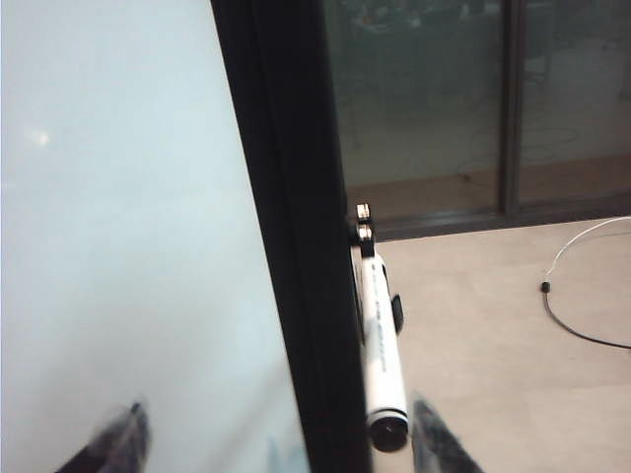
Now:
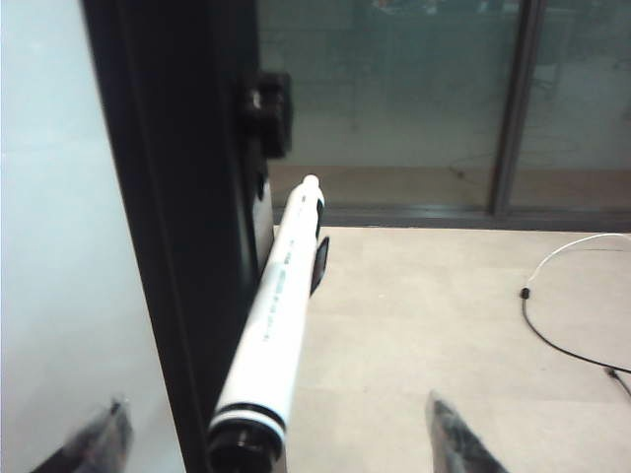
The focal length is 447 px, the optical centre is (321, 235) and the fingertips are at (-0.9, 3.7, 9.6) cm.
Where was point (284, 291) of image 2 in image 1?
[384, 338]
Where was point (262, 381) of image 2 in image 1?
[390, 395]
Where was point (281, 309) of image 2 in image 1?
[386, 350]
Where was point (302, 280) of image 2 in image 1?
[390, 327]
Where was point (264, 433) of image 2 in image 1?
[398, 422]
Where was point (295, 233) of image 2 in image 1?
[376, 295]
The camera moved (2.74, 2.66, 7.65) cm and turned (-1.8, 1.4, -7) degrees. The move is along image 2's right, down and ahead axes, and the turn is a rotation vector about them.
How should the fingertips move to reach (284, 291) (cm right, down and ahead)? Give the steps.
Same point in image 1: (384, 338)
Lens distortion: small
With the camera's turn undone = (384, 338) rotated by (1.8, -1.4, 7) degrees = (361, 329)
Shift in x = 361 − 284 = 77 px
Pixels from centre = 361 − 321 = 40 px
Depth = (focal length × move right − pixels from centre × move ahead) / shift = (447 × 2.74 − 40 × 7.65) / 77 = (1224.78 − 306) / 77 = 918.78 / 77 = 11.9 cm
Right of the camera = (x − centre x) × depth / focal length = (284 − 321) × 11.9 / 447 = -1.0 cm
Down from the camera = (y − centre y) × depth / focal length = (291 − 235) × 11.9 / 447 = 1.5 cm
From the fingertips = (right, down, depth) − fingertips = (-1.0, 1.5, 11.9) − (-0.9, 3.7, 9.6) = (-0.1, -2.2, 2.3) cm
If I closed now, would that point be between the fingertips? no
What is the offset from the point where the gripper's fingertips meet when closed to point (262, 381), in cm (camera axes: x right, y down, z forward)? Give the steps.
Same point in image 1: (390, 395)
Lens distortion: small
With the camera's turn undone = (390, 395) rotated by (1.8, -1.4, 7) degrees = (359, 385)
Shift in x = 359 − 262 = 97 px
Pixels from centre = 359 − 321 = 38 px
Depth = (focal length × move right − pixels from centre × move ahead) / shift = (447 × 2.74 − 38 × 7.65) / 97 = (1224.78 − 290.7) / 97 = 934.08 / 97 = 9.6 cm
Right of the camera = (x − centre x) × depth / focal length = (262 − 321) × 9.6 / 447 = -1.3 cm
Down from the camera = (y − centre y) × depth / focal length = (381 − 235) × 9.6 / 447 = 3.1 cm
From the fingertips = (right, down, depth) − fingertips = (-1.3, 3.1, 9.6) − (-0.9, 3.7, 9.6) = (-0.4, -0.6, 0.0) cm
If I closed now, would that point be between the fingertips? yes
